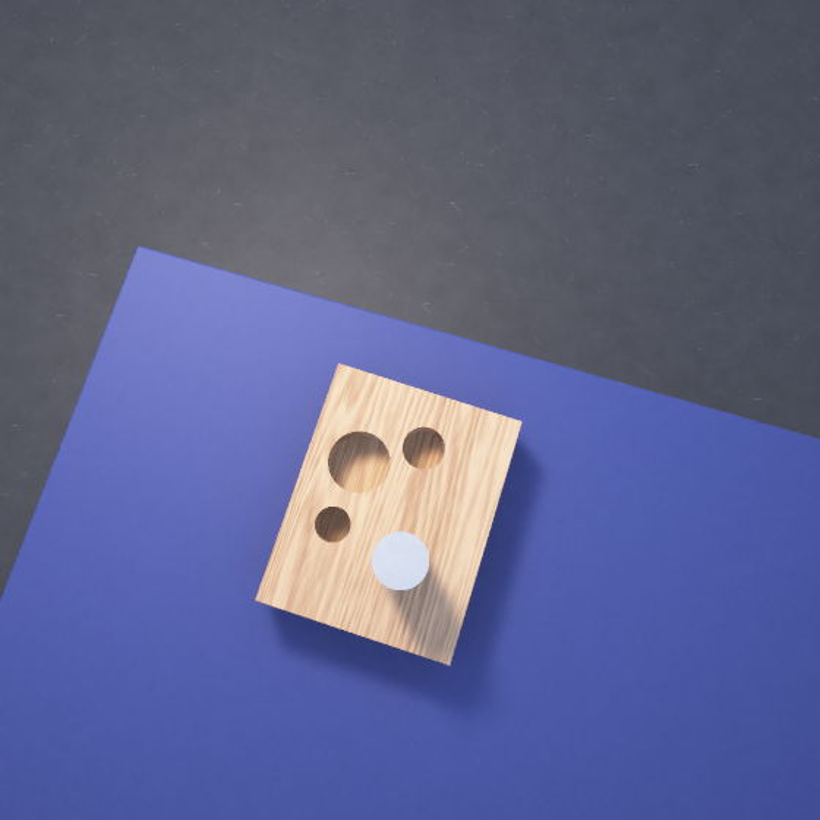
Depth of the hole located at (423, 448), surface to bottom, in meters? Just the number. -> 0.026
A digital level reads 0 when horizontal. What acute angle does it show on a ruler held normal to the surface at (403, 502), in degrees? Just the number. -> 90
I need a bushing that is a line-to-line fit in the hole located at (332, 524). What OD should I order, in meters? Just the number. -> 0.031
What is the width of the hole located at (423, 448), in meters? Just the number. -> 0.037
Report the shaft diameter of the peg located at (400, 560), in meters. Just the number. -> 0.043
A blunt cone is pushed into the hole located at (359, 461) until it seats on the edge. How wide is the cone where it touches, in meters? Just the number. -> 0.054
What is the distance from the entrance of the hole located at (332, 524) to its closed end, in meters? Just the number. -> 0.028
